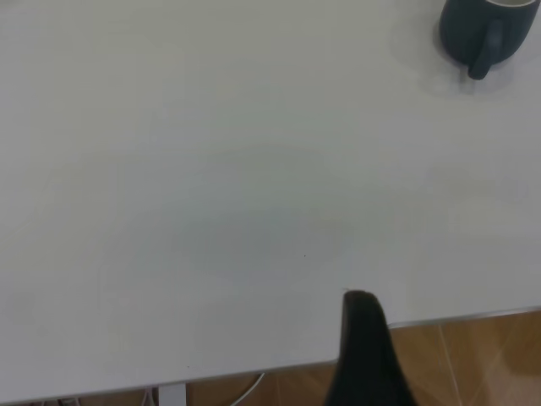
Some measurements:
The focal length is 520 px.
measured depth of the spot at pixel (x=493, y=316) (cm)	45.8
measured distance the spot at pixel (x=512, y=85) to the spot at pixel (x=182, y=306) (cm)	40.1
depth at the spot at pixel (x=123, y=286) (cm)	46.0
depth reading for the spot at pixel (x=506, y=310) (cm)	44.6
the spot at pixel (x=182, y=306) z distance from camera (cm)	45.2
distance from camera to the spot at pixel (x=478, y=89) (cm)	54.1
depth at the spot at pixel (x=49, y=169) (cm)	50.6
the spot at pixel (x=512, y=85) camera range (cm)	54.3
